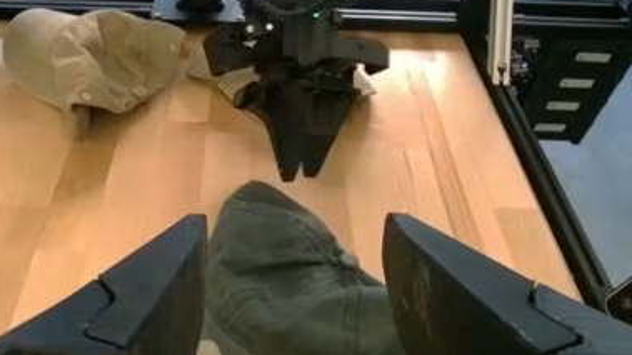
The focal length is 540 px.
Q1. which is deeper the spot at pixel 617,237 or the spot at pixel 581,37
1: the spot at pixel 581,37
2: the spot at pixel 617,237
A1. 2

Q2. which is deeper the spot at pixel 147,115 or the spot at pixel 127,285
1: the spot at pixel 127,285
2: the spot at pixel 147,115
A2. 2

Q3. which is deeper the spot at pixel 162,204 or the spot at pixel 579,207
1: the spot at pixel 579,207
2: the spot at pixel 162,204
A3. 1

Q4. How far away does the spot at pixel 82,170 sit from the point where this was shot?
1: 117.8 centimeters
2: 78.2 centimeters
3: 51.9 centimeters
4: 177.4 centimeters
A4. 3

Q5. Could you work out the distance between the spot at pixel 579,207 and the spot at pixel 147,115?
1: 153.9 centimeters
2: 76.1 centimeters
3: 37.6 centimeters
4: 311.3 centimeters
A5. 1

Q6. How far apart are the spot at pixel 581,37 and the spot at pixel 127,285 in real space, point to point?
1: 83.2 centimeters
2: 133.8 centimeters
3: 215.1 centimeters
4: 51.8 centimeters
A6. 1

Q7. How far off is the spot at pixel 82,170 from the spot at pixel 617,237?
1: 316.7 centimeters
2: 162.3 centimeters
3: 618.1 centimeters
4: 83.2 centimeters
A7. 2

